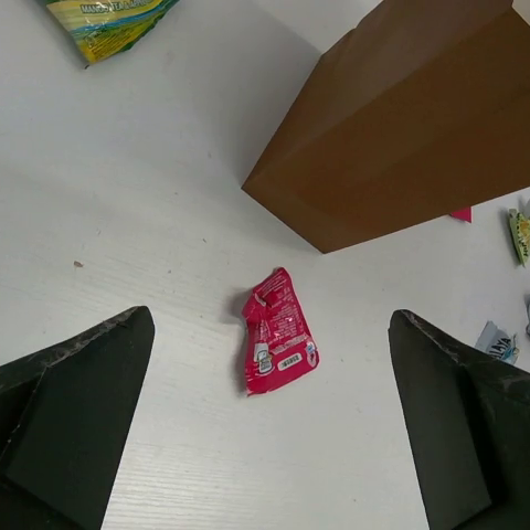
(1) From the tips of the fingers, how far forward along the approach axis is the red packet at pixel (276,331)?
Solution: Roughly 128 millimeters ahead of the tips.
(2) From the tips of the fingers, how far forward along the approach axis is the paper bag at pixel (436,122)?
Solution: Roughly 157 millimeters ahead of the tips.
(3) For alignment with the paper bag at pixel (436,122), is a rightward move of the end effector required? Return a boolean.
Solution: true
